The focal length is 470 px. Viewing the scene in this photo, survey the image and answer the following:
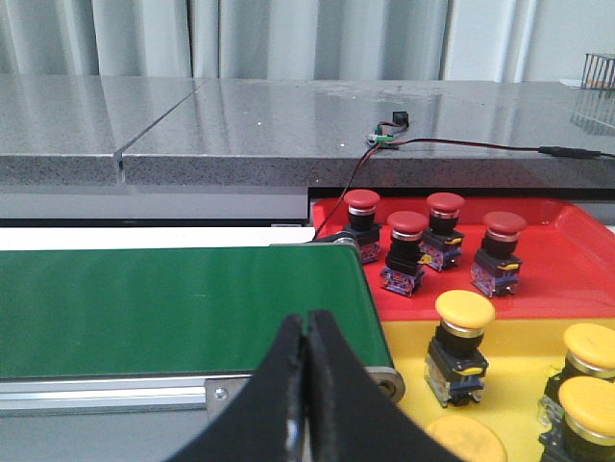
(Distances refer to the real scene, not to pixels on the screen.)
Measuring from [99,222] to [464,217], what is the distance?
18.21 inches

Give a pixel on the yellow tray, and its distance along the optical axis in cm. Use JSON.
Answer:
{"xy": [518, 395], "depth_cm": 34.7}

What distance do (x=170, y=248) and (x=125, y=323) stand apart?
0.100 metres

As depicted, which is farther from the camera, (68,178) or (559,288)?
(68,178)

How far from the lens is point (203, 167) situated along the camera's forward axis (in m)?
0.557

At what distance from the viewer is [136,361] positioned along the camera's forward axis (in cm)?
28.0

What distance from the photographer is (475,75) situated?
1.177 metres

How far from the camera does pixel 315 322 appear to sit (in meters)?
0.105

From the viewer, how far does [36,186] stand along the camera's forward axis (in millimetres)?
570

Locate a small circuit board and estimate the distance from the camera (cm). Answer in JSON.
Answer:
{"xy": [386, 138], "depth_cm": 58.2}

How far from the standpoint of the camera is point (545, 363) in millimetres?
377

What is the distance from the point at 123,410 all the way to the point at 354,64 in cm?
106.4

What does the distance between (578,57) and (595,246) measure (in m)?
0.836

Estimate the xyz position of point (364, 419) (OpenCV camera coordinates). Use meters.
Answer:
(0.009, 0.029, 0.070)

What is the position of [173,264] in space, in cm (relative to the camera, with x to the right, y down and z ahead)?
(-10.5, 3.5, 37.9)

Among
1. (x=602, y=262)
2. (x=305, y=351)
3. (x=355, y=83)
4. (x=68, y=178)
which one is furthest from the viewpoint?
(x=355, y=83)

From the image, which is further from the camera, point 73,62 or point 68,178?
point 73,62

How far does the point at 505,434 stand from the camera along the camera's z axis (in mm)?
315

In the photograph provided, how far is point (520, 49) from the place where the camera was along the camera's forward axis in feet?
3.763

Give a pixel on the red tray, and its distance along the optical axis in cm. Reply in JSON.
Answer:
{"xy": [557, 281], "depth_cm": 48.4}
